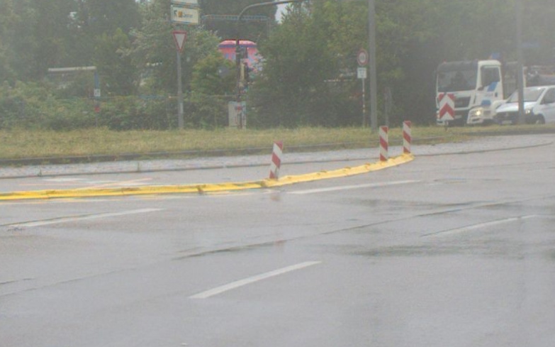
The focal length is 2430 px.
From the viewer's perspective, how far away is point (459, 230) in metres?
45.5

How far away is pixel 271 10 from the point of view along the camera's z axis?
45659mm

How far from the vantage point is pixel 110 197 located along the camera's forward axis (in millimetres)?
28202

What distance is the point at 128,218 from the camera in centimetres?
2430

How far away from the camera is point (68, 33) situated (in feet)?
116

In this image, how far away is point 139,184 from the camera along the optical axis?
3119 centimetres
